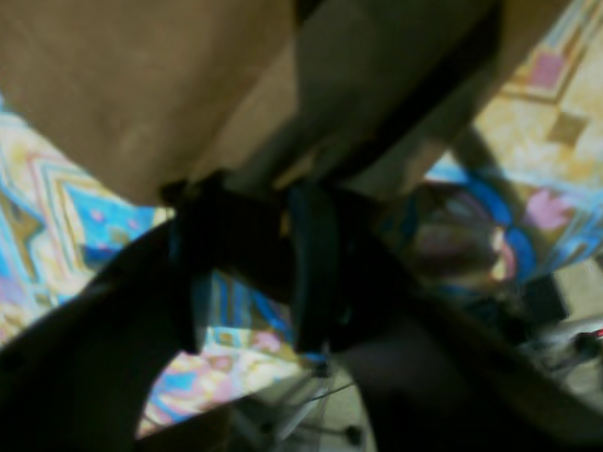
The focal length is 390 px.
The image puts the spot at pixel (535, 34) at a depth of 9.1cm.
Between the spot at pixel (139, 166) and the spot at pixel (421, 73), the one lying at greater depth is the spot at pixel (139, 166).
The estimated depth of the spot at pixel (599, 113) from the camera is 10.1cm.
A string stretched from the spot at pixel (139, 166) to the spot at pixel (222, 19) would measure 4.8cm.
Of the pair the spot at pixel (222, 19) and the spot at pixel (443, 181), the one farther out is the spot at pixel (443, 181).
